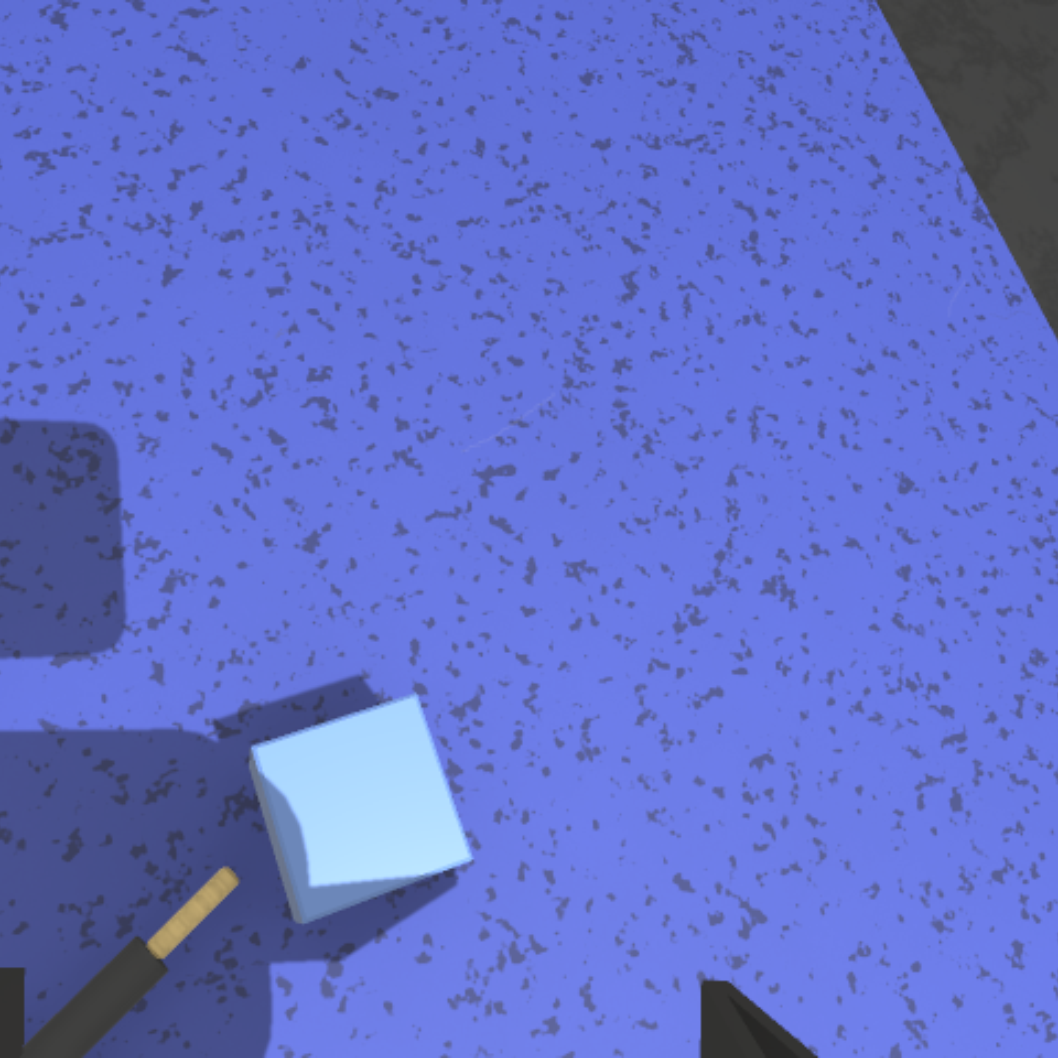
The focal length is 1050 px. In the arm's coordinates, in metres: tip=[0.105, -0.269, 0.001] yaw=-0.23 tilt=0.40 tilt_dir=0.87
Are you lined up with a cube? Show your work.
Cube: at (358, 807)
Going straight down, the gripper lands at: (319, 977)
Gap right in the image ≈ 0.003 m
Gap up in the image ≈ 0.027 m
Image right, in the arm's axes = (cos(yaw), sin(yaw)) = (cos(-0.23), sin(-0.23)) = (0.974, -0.228)
Image up, in the arm's axes = (-sin(yaw), cos(yaw)) = (0.228, 0.974)
Move = gap right × image right + gap up × image up = 0.003 × (0.974, -0.228) + 0.027 × (0.228, 0.974) = (0.009, 0.026) m
Goal = tip + move = (0.105, -0.269) + (0.009, 0.026) = (0.114, -0.243) m
Length of the move = √(0.009² + 0.026²) = 0.028 m
Lined up (within 0.02 m)? 0.028 ≥ 0.02, so no
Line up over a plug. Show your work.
Plug: at (124, 979)
Going straight down, the gripper lands at: (319, 977)
Gap right in the image ≈ -0.032 m
Gap up in the image ≈ 0.001 m
Image right, in the arm's axes = (cos(yaw), sin(yaw)) = (cos(-0.23), sin(-0.23)) = (0.974, -0.228)
Image up, in the arm's axes = (-sin(yaw), cos(yaw)) = (0.228, 0.974)
Move = gap right × image right + gap up × image up = -0.032 × (0.974, -0.228) + 0.001 × (0.228, 0.974) = (-0.031, 0.008) m
Goal = tip + move = (0.105, -0.269) + (-0.031, 0.008) = (0.074, -0.261) m
Length of the move = √((-0.031)² + 0.008²) = 0.032 m
Lined up already (within 0.02 m)? 0.032 ≥ 0.02, so no
